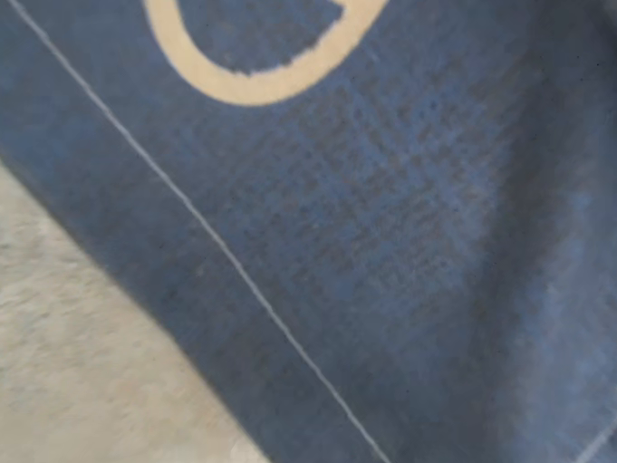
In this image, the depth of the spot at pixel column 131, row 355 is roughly 11.2 centimetres.
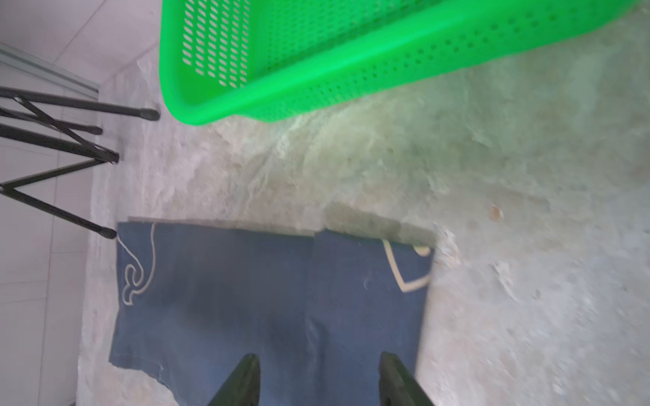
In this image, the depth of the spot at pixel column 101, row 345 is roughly 50.8 centimetres.
